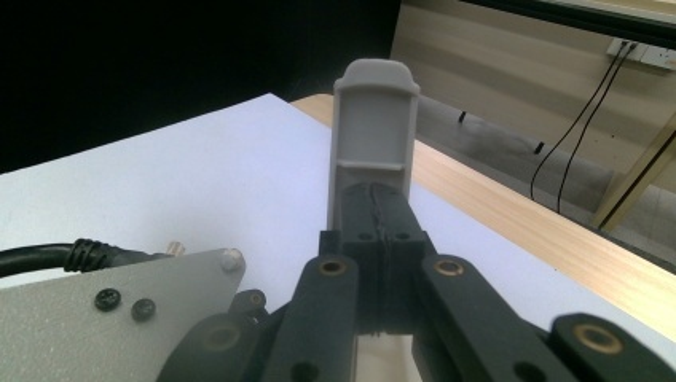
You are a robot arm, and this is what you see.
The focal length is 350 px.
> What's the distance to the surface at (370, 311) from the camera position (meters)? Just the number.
0.082
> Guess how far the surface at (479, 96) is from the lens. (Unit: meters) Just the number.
1.334
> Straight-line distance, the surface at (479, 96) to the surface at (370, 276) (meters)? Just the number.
1.417
